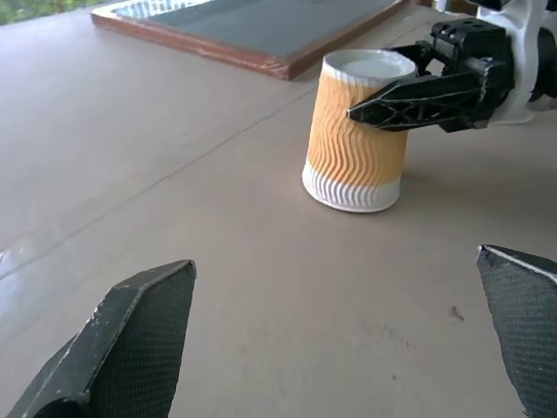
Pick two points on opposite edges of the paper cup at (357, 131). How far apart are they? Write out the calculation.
Physical size: about 10.5 cm
Edges: (347, 210), (369, 50)
Size in pixels = sqrt((369 - 347)^2 + (210 - 50)^2) = 162 px
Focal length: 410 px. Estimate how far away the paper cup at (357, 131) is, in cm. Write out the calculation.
Distance = focal length * physical size / size in pixels = 410 * 10.5 / 162 = 26.6 cm
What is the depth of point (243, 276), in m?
0.228
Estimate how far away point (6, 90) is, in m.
0.392
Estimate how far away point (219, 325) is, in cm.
20.3
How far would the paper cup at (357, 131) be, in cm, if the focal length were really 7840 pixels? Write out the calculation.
Distance = focal length * physical size / size in pixels = 7840 * 10.5 / 162 = 508.1 cm
